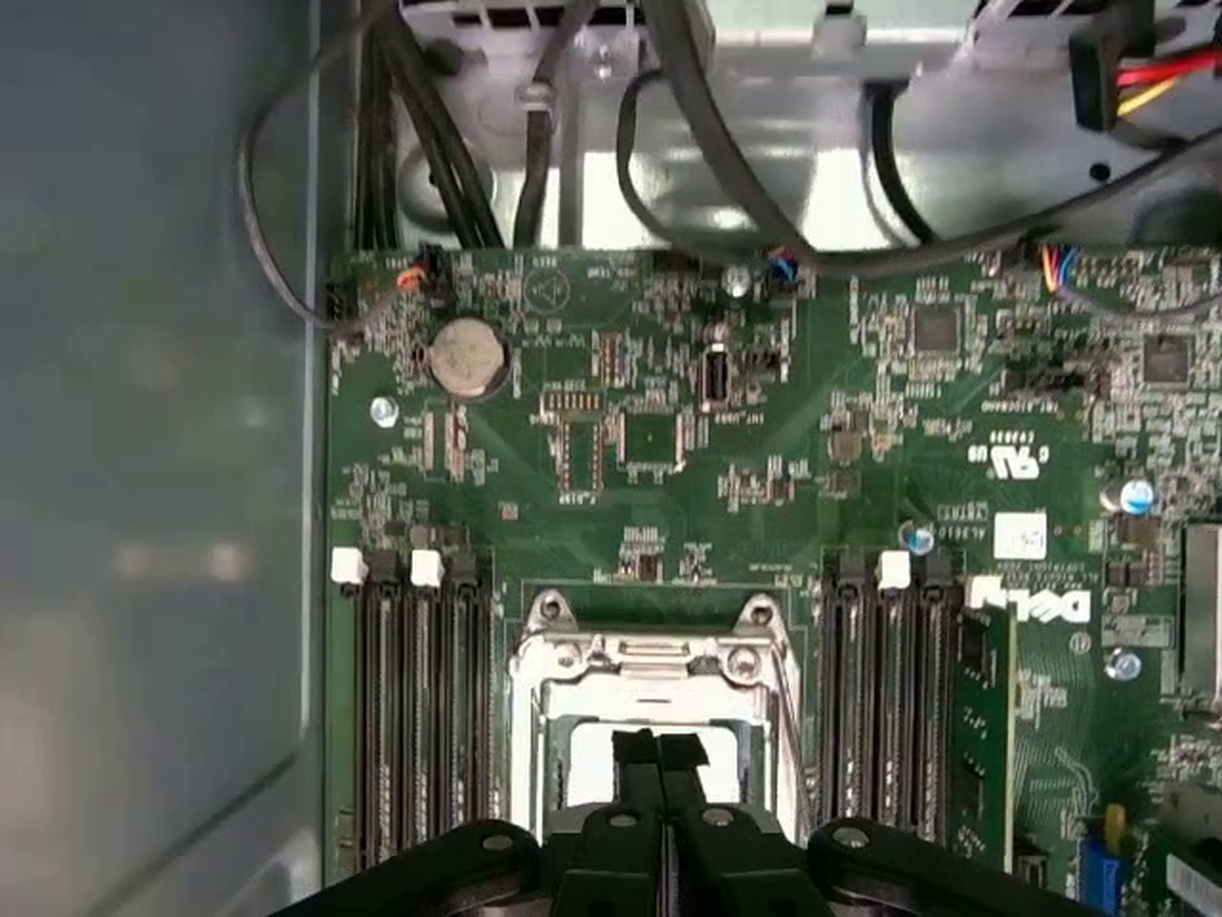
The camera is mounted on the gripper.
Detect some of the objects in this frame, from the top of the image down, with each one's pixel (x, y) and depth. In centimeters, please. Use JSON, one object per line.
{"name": "black power connector", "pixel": [1096, 50], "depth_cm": 15.3}
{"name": "black cable", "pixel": [883, 98], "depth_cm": 20.3}
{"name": "black cable", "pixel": [627, 117], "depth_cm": 21.4}
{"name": "black cable", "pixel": [541, 123], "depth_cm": 21.6}
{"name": "black cable", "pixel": [451, 142], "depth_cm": 21.2}
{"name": "black cable", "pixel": [461, 216], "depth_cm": 21.3}
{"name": "black cable", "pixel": [928, 253], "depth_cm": 18.8}
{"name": "black cable", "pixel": [1068, 295], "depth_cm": 17.7}
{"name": "silver coin cell battery", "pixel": [466, 358], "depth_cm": 19.8}
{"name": "green motherboard", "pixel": [967, 499], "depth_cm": 19.6}
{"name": "black memory slot", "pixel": [854, 585], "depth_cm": 18.3}
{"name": "black memory slot", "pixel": [938, 591], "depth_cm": 18.2}
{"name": "black memory slot", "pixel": [422, 602], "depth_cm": 20.0}
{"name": "black memory slot", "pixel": [365, 606], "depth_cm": 20.1}
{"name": "black memory slot", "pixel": [470, 612], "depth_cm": 19.9}
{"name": "black memory slot", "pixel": [833, 618], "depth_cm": 19.5}
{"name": "black memory slot", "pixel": [400, 669], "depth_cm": 20.2}
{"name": "black memory slot", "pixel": [894, 707], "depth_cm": 19.4}
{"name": "black memory slot", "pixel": [443, 765], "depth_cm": 20.3}

